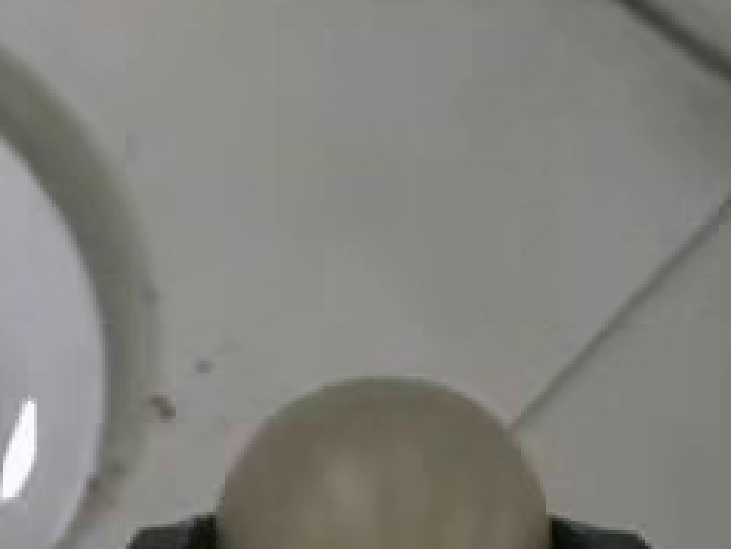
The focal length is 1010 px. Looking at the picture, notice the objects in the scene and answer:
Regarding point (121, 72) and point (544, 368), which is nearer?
point (121, 72)

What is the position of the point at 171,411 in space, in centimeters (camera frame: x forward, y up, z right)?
(51.5, -7.1, -10.0)

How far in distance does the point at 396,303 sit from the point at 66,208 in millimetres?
173

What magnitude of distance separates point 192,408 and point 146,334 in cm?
4.7

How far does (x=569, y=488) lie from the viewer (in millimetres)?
559

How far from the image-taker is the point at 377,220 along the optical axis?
0.514 m

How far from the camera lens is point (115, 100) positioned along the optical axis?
46.9 cm

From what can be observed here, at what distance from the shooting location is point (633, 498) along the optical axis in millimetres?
566

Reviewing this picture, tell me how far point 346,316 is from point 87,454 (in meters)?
0.149

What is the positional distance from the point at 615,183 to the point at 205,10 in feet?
0.757

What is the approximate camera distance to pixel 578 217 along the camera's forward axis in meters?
0.540

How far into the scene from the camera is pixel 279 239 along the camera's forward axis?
1.658 ft

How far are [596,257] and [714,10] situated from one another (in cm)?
14.1

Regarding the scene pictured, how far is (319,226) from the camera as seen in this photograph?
20.01 inches

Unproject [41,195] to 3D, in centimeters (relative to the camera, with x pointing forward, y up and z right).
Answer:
(45.2, 3.5, -14.6)

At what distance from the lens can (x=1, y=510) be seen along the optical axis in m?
0.502

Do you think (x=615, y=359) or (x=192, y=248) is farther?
(x=615, y=359)

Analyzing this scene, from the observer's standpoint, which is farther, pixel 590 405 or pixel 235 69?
pixel 590 405

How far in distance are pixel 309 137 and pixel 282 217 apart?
4.2cm

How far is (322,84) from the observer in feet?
1.609

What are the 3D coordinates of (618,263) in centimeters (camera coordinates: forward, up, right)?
(55.3, 0.6, 13.7)
